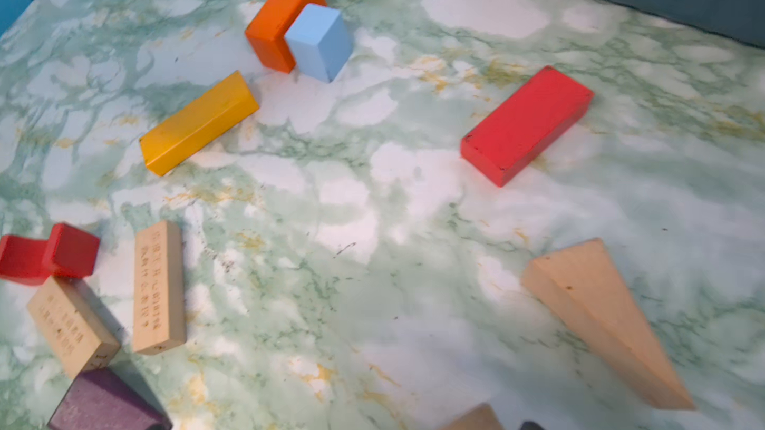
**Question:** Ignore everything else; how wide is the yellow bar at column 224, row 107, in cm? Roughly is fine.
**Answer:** 3 centimeters

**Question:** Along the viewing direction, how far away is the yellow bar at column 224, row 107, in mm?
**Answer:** 252 millimeters

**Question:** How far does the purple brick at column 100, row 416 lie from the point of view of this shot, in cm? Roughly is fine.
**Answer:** 19 centimeters

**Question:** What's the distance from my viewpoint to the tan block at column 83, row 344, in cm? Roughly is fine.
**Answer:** 21 centimeters

